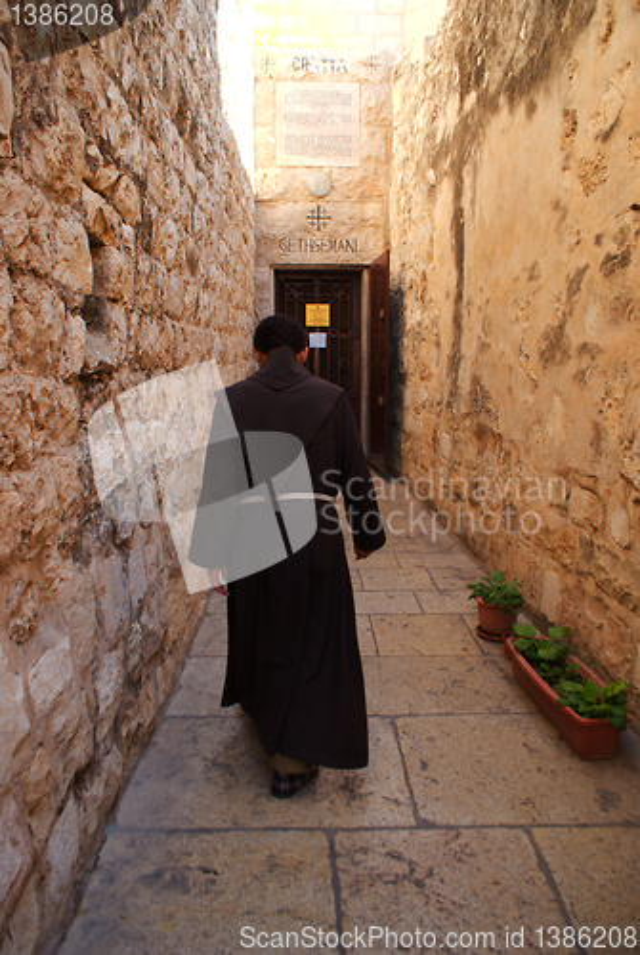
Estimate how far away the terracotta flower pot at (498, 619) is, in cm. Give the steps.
Edge pixels: (477, 598), (503, 641)
True size: about 25.1 cm
Size in pixels = sqrt((503 - 477)^2 + (641 - 598)^2) = 50 px
Focal length: about 620 px
Distance from the camera = focal length * true size / size in pixels = 620 * 25.1 / 50 = 311.2 cm
